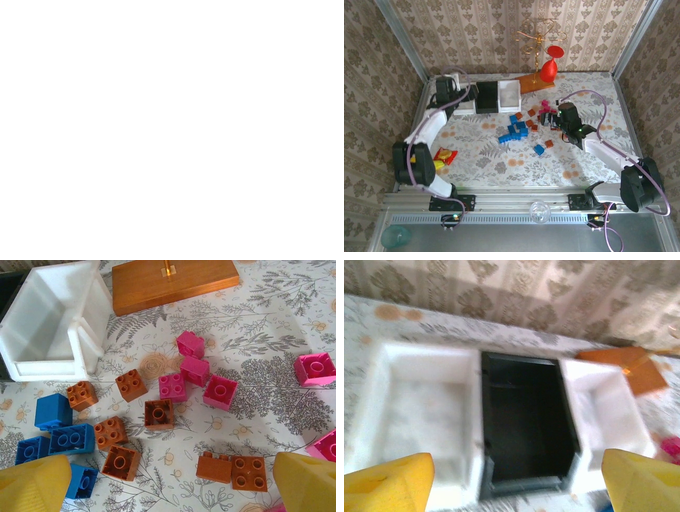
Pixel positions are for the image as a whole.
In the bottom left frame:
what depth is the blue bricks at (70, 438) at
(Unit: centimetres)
24.6 cm from the camera.
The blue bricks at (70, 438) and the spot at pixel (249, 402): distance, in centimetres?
Just about 22.0 cm.
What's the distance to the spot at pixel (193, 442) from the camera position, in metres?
About 0.238 m.
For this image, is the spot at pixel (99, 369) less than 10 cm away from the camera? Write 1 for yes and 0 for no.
0
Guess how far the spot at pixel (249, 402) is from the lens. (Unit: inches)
Around 9.7 in.
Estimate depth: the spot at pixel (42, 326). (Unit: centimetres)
I'd estimate 33.6 cm.
